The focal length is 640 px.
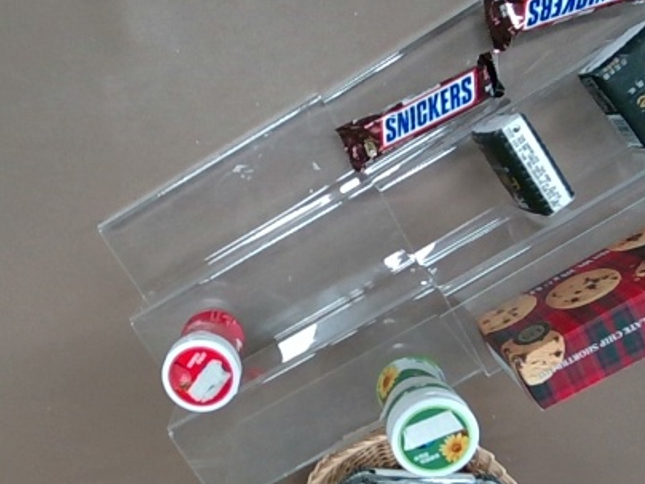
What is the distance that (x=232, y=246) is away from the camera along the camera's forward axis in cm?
56.1

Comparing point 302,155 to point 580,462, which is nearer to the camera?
point 302,155

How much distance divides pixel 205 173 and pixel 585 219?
1.100 ft

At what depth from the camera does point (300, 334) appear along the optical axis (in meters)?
0.572

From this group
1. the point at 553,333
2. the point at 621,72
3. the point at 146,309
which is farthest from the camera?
the point at 146,309

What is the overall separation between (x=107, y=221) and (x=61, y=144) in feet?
0.244

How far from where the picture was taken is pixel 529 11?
502 mm

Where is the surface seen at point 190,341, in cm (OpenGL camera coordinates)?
(-8.4, -6.3, -40.0)

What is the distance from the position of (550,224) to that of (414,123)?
14.8 cm

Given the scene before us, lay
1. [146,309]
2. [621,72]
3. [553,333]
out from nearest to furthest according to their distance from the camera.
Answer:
[553,333], [621,72], [146,309]

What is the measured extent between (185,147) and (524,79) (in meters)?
0.291

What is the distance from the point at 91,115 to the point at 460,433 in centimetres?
39.8

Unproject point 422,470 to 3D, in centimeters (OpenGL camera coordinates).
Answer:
(5.7, -13.0, -35.5)

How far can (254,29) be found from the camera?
21.24 inches

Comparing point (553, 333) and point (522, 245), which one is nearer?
point (553, 333)

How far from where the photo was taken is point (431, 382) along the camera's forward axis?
1.201ft

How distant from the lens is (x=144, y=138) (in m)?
0.548

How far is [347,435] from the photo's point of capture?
0.501 m

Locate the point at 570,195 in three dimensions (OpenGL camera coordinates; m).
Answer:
(0.173, 0.032, -0.453)

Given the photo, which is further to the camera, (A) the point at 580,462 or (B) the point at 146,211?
(A) the point at 580,462

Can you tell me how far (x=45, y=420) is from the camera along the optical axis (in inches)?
23.12

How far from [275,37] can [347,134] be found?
11.0cm

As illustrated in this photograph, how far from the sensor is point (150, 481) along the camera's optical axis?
60.2cm
